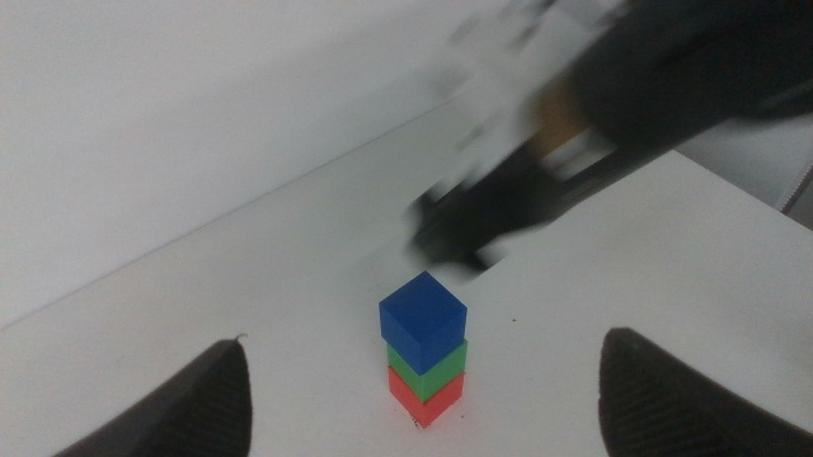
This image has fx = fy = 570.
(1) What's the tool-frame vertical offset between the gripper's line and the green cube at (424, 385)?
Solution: down 22.1 cm
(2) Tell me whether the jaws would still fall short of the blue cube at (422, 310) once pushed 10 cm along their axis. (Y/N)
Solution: Y
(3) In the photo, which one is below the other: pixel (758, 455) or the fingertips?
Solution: pixel (758, 455)
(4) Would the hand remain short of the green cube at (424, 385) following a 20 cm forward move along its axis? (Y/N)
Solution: Y
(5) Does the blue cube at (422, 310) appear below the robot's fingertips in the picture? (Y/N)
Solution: N
